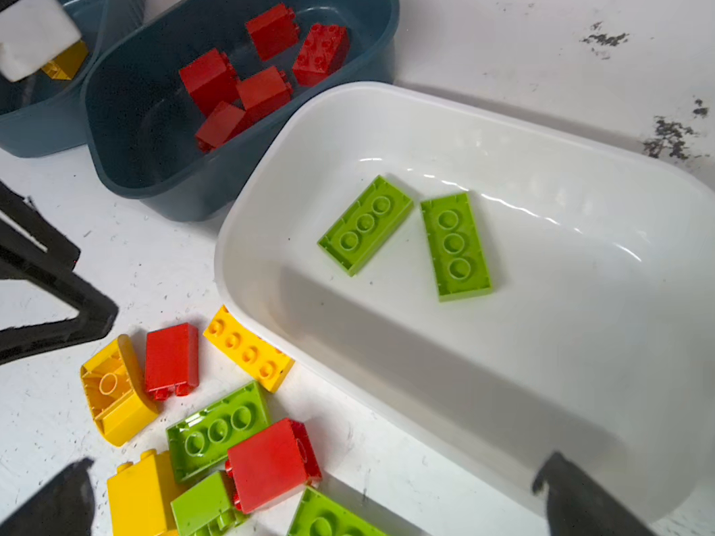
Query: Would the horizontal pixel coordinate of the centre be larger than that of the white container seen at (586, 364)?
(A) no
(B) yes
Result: A
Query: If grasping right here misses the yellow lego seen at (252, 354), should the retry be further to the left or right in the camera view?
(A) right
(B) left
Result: B
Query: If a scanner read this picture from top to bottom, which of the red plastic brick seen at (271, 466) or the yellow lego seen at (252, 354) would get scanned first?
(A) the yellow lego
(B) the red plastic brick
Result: A
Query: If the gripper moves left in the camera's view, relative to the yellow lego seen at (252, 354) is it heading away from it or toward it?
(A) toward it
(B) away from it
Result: A
